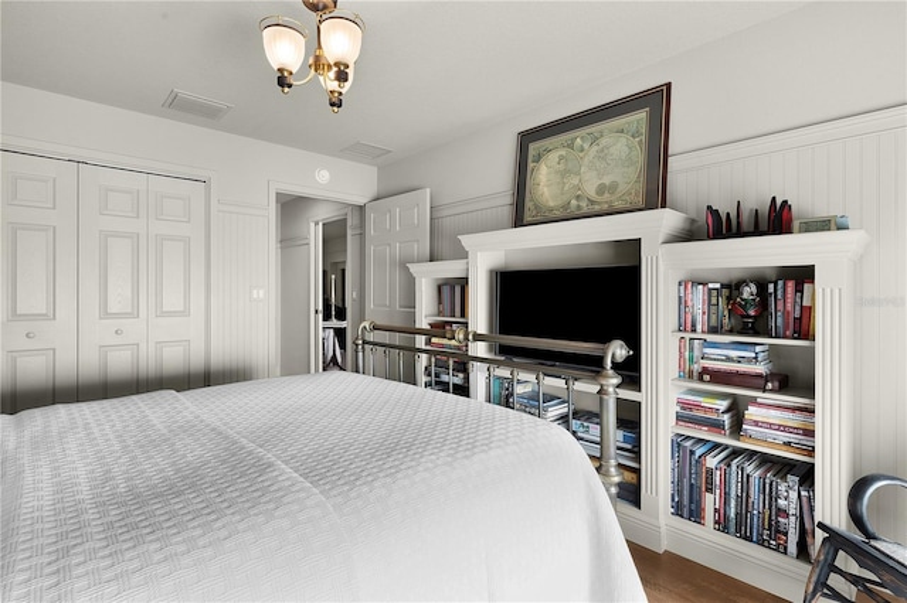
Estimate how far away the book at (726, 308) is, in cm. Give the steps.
Opposite edges: (726, 283), (725, 333)
Actual size ≈ 23.2 cm
Apparent size = √((726 - 725)² + (333 - 283)²) = 50 px
Focal length ≈ 460 px
Depth = focal length × actual size / apparent size = 460 × 23.2 / 50 = 213.4 cm
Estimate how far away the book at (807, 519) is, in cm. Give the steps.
Opposite edges: (806, 480), (809, 560)
Actual size ≈ 32.1 cm
Apparent size = √((809 - 806)² + (560 - 480)²) = 80 px
Depth = focal length × actual size / apparent size = 460 × 32.1 / 80 = 184.6 cm
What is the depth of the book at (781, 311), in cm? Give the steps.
Opposite edges: (780, 279), (780, 337)
Actual size ≈ 25.1 cm
Apparent size = 337 - 279 = 58 px
Depth = focal length × actual size / apparent size = 460 × 25.1 / 58 = 199.1 cm
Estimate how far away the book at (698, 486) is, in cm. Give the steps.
Opposite edges: (706, 441), (688, 518)
Actual size ≈ 37.0 cm
Apparent size = √((706 - 688)² + (518 - 441)²) = 79 px
Depth = focal length × actual size / apparent size = 460 × 37.0 / 79 = 215.4 cm
